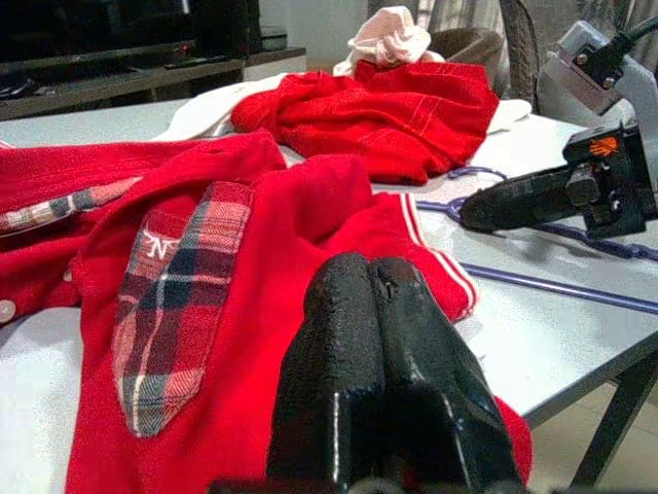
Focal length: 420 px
Of point (68, 207) and the red cotton shirt at (267, 340), the more distant from the viewpoint is point (68, 207).
The image puts point (308, 306) at a depth of 80 mm.
From the camera's viewpoint, the closer of point (529, 98) and point (419, 34) is point (419, 34).
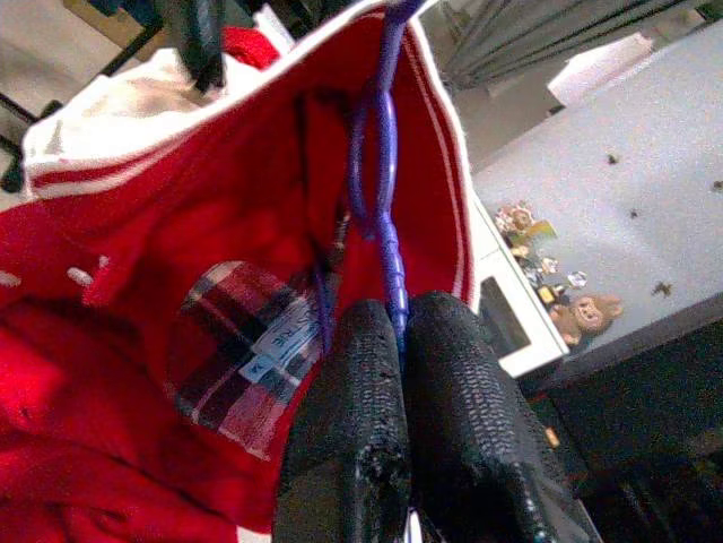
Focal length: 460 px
Of point (435, 395) and point (40, 388), the more distant from the viewpoint is point (40, 388).
The image puts point (129, 441) at a depth of 202 mm.
From the camera's viewpoint, the closer of point (168, 431) and point (297, 137) is point (297, 137).
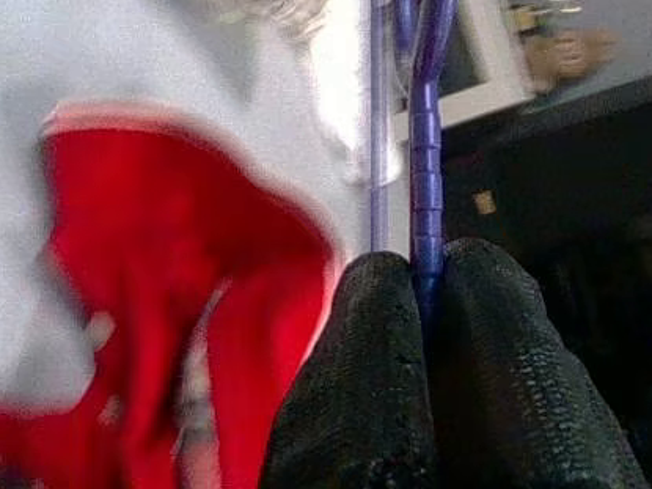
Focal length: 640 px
Of point (30, 150) and point (338, 395), the more distant from the viewpoint is point (30, 150).
The image puts point (76, 378) at a depth of 271 mm.
From the camera's viewpoint, the closer of point (264, 485) and point (93, 327) is point (264, 485).
